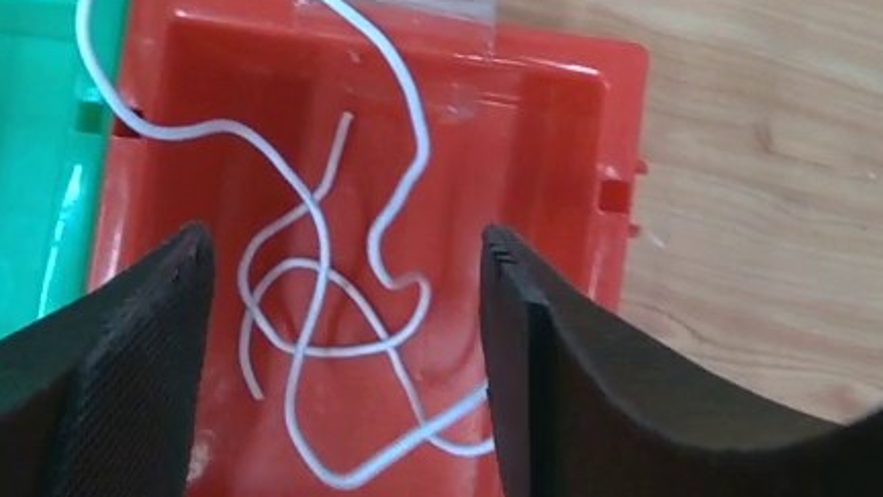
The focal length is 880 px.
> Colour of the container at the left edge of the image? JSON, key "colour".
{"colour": "green"}
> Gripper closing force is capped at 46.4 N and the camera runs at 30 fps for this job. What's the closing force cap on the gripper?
46.4 N
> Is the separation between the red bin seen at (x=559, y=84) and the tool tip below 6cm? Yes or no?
no
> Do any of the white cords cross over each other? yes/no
Yes, they do.
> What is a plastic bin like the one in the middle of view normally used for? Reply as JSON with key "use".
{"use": "holding and sorting small items"}
